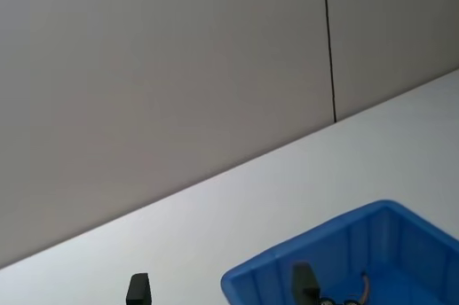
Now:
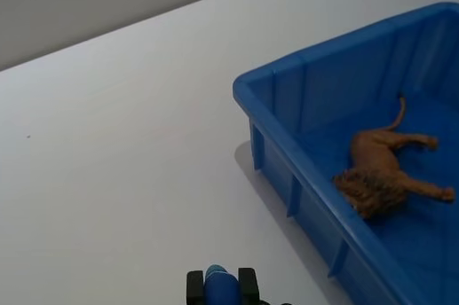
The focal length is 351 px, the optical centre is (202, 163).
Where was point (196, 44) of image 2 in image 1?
[206, 219]
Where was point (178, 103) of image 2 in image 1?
[189, 276]
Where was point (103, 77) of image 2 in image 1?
[131, 251]
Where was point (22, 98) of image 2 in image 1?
[66, 272]
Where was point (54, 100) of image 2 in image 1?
[91, 273]
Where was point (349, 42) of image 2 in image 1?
[309, 239]
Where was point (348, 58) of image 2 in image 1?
[311, 251]
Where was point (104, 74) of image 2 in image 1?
[131, 249]
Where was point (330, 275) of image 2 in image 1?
out of view
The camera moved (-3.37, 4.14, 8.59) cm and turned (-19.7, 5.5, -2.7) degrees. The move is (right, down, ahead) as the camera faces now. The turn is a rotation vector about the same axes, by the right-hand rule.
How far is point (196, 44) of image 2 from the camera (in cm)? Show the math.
Same point in image 1: (206, 219)
Lens distortion: small
Without the rotation = (206, 219) rotated by (19.7, -5.5, 2.7) degrees = (172, 96)
Disparity in y = 96 - 44 = 52 px
Pixels from centre = 96 - 163 = -67 px
Depth = (focal length · move down - pixels from centre · move ahead) / disparity = (351 · 4.14 - (-67) · 8.59) / 52 = (1453.14 - (-575.53)) / 52 = 2028.67 / 52 = 39.0 cm
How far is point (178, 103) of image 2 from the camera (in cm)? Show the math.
Same point in image 1: (189, 276)
Lens distortion: small
Without the rotation = (189, 276) rotated by (19.7, -5.5, 2.7) degrees = (154, 151)
Disparity in y = 151 - 103 = 48 px
Pixels from centre = 151 - 163 = -12 px
Depth = (focal length · move down - pixels from centre · move ahead) / disparity = (351 · 4.14 - (-12) · 8.59) / 48 = (1453.14 - (-103.08)) / 48 = 1556.22 / 48 = 32.4 cm
